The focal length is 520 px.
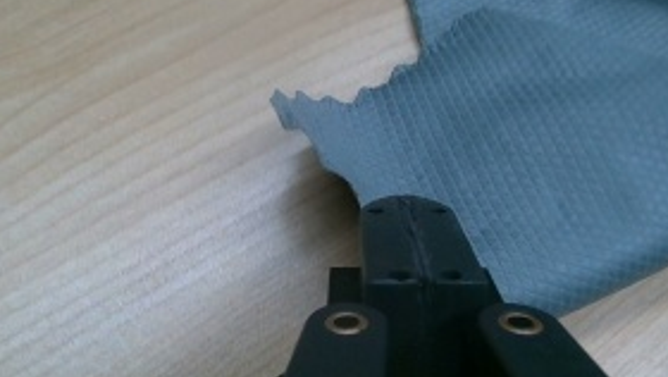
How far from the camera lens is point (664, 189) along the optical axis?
12.3 cm

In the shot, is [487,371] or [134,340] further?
[134,340]

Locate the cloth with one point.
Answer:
(611, 103)

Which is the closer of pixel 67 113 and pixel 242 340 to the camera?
pixel 242 340

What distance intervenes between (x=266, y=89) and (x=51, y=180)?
0.218 ft

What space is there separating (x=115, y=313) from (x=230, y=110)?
67 mm

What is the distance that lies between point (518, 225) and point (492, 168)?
1.9 centimetres

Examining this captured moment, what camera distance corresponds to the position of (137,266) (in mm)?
135

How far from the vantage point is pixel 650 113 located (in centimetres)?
13.5

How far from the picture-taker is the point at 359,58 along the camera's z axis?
0.173m

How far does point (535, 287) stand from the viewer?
11.3 cm

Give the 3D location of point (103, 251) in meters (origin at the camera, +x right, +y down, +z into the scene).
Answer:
(-0.060, 0.017, 0.137)

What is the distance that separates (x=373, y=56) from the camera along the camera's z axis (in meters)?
0.174

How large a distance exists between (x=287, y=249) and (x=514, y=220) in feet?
0.194

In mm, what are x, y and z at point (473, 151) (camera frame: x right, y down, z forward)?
(38, -10, 141)

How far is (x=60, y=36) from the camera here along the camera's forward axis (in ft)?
0.555

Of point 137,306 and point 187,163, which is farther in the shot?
point 187,163

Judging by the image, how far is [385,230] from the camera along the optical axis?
0.308ft
